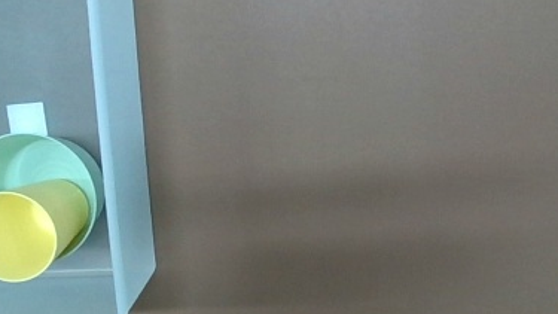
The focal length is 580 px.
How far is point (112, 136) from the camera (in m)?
0.456
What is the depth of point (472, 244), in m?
0.552
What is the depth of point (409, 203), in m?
0.548
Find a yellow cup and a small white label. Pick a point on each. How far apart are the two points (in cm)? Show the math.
Yellow cup: pixel (18, 228), depth ≈ 46.9 cm
Small white label: pixel (29, 116), depth ≈ 54.4 cm
Offset across the image ≈ 9.8 cm
Depth offset = 54.4 - 46.9 = 7.5 cm
Distance = sqrt(offset across the image^2 + depth offset^2) = sqrt(9.8^2 + 7.5^2) = 12.3 cm
